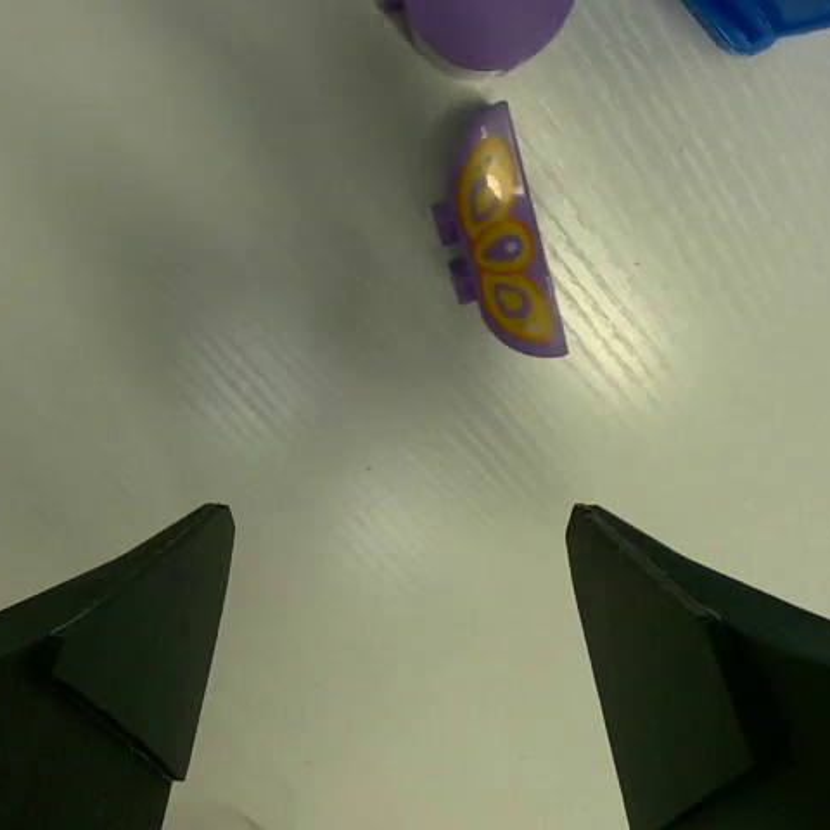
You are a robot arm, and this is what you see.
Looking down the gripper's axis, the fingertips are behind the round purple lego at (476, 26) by 7.8 centimeters.
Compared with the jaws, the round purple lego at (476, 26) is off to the right.
